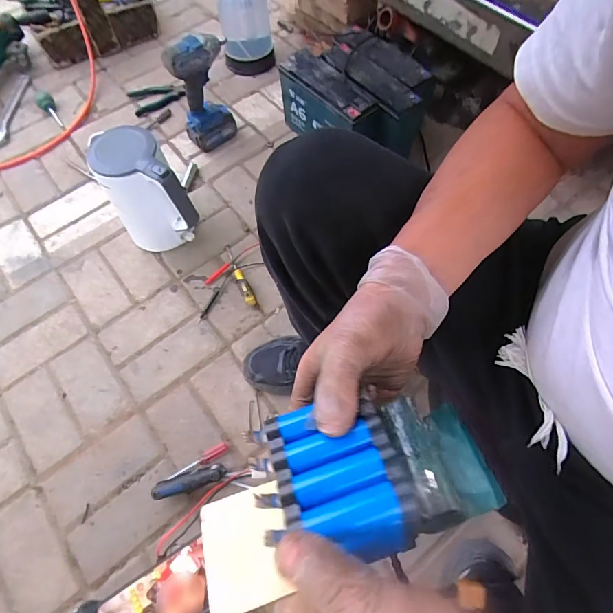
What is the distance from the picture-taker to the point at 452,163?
1.096 ft

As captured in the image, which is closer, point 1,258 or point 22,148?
point 1,258

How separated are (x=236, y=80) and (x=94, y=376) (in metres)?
0.853

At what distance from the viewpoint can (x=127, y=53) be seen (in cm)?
112.7

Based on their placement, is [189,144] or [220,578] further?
[189,144]

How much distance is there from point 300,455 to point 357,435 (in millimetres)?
34

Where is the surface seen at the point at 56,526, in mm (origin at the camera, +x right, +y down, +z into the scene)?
(-410, 362, 654)

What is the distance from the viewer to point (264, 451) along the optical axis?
694mm

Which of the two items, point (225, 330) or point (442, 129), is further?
point (442, 129)

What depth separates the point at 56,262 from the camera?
0.873 meters

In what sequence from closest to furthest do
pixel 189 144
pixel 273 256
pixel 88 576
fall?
1. pixel 273 256
2. pixel 88 576
3. pixel 189 144

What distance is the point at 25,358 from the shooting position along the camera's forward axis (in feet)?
2.564

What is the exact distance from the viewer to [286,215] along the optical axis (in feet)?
1.143

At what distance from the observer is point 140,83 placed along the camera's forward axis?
3.545 ft

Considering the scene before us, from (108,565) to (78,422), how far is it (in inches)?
9.63

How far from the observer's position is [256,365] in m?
0.710

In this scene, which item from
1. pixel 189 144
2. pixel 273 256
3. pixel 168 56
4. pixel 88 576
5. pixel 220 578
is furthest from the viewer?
pixel 189 144

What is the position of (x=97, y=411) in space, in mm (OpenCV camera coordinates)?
(-386, 193, 734)

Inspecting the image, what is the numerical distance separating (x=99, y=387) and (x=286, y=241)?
57.1 cm

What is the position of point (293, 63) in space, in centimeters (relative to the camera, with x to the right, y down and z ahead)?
(-3.0, -53.5, 87.7)

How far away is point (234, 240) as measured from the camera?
35.00 inches

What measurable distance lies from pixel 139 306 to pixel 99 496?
355mm

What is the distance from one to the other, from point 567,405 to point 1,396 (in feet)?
2.951
